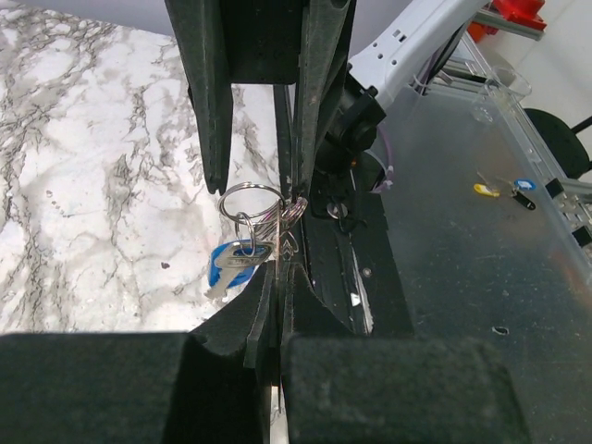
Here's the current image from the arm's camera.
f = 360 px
Measure how much further back pixel 45,126 is relative to pixel 357,378. Answer in millimetres. Number only. 424
How far into the scene is pixel 404,143, counting from the camera? Answer in millimetres. Number only. 648
What depth would a depth sensor at the camera report for pixel 440,294? Answer in millimetres. Number only. 484
Say the depth of pixel 289,138. Answer in millimetres. Number only. 580
Tell me how far into the scene pixel 186,192 sits, measured from the camera. Answer in millimetres. Number only. 461
Tell me the distance from the camera to pixel 577,393. Answer in millimetres. Number only. 459
How far is pixel 45,126 from pixel 577,393? Answer in millimetres. Number only. 759
